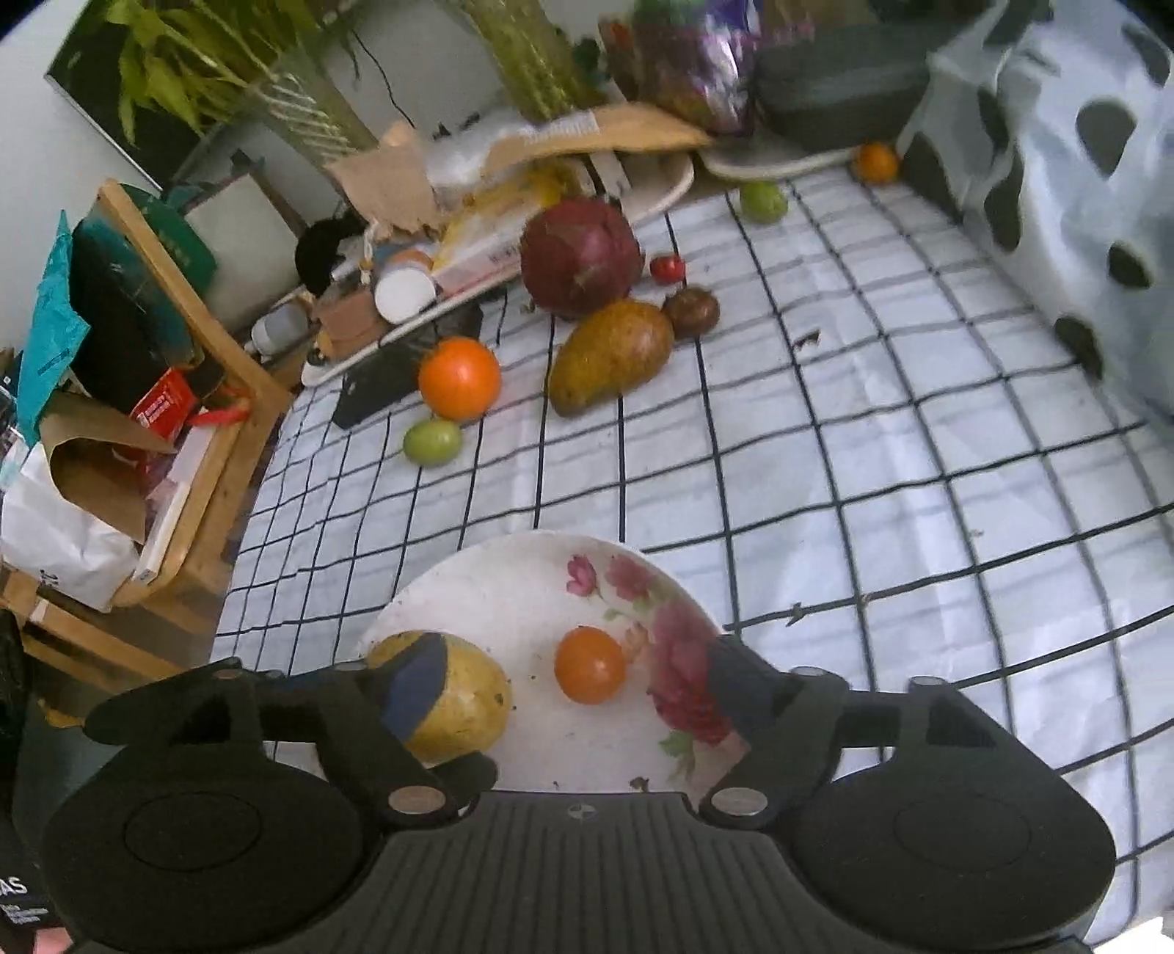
Q: In the real world, how wide is the small orange fruit at (458, 379)?
A: 5 cm.
Q: Given the yellow-brown round fruit at (467, 720) and the green fruit at (430, 442), return the one farther from the camera.
A: The green fruit.
Q: Estimate depth: the small red fruit at (666, 269).
A: 31 cm.
Q: Give the depth of the small orange fruit at (458, 379) relative to the camera.
A: 31 cm.
Q: Please determine how far apart the small orange fruit at (458, 379) and the yellow-brown round fruit at (467, 720) are.
A: 20 cm.
